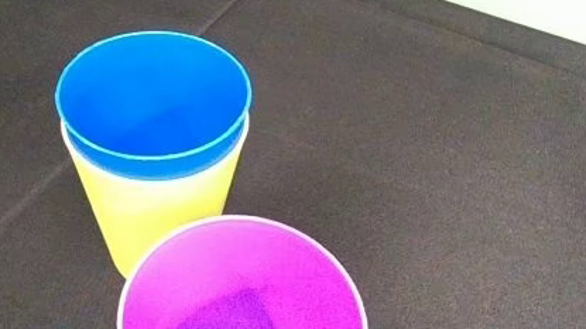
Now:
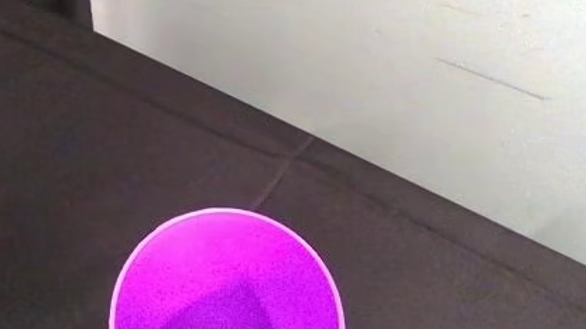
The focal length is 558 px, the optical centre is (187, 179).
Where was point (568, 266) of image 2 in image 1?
[562, 43]
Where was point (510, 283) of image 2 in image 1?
[503, 60]
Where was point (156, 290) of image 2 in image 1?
moved
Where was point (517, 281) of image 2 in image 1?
[511, 58]
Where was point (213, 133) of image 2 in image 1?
out of view
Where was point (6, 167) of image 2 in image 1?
out of view
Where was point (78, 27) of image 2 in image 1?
out of view
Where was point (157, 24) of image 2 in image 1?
out of view
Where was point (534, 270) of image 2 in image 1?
[527, 48]
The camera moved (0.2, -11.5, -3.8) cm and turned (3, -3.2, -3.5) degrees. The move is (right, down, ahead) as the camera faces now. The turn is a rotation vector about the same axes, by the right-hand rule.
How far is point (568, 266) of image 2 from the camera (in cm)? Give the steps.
In image 1: (562, 43)
Lens distortion: small
Without the rotation = (562, 43) rotated by (-3, 3.2, 3.5) degrees = (612, 93)
Parallax in y = 93 − 266 = -173 px
Pixels from centre = 93 − 179 = -86 px
Depth = (focal length × move down − pixels from centre × move ahead) ÷ parallax = (558 × (-11.5) − (-86) × (-3.8)) ÷ (-173) = (-6417 − 326.8) ÷ (-173) = -6743.8 ÷ (-173) = 39.0 cm
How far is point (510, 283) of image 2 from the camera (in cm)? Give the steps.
In image 1: (503, 60)
Lens distortion: small
Without the rotation = (503, 60) rotated by (-3, 3.2, 3.5) degrees = (548, 108)
Parallax in y = 108 − 283 = -175 px
Pixels from centre = 108 − 179 = -71 px
Depth = (focal length × move down − pixels from centre × move ahead) ÷ parallax = (558 × (-11.5) − (-71) × (-3.8)) ÷ (-175) = (-6417 − 269.8) ÷ (-175) = -6686.8 ÷ (-175) = 38.2 cm
